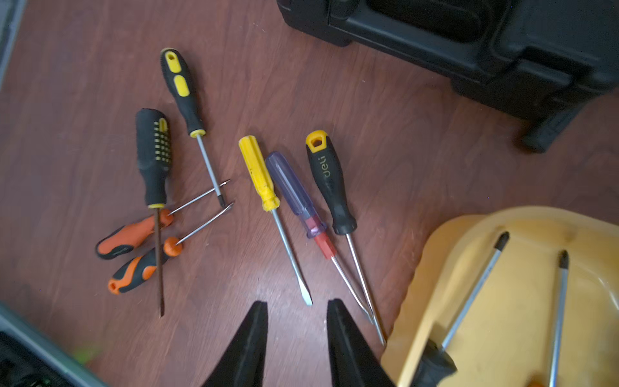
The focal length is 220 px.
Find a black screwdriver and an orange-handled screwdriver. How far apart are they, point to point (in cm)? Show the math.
Black screwdriver: pixel (151, 123), depth ≈ 21.6 cm
Orange-handled screwdriver: pixel (119, 243), depth ≈ 22.3 cm
Gap across the image ≈ 12.0 cm
Depth gap = 22.3 - 21.6 = 0.7 cm
Total distance = √(gap across the image² + depth gap²) = √(12.0² + 0.7²) = 12.0 cm
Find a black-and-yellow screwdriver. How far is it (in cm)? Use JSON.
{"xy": [175, 69], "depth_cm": 21.2}
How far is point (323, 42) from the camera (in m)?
0.210
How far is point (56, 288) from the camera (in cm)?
25.4
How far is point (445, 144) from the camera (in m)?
0.191
